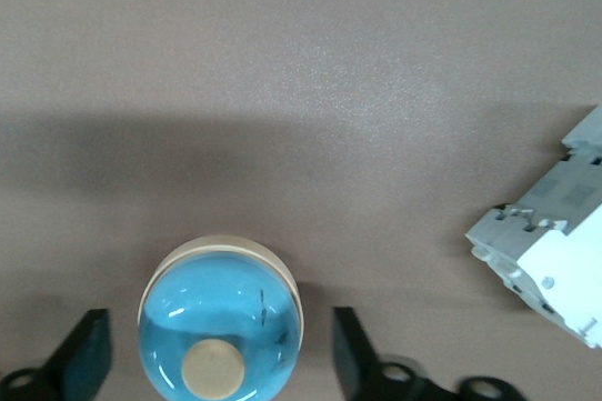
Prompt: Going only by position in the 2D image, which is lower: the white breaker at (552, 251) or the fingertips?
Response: the fingertips

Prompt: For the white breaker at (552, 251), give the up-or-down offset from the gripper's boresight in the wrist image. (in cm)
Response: up 3.5 centimetres

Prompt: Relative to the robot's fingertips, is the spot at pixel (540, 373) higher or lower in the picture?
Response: lower

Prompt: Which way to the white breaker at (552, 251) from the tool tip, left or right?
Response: right

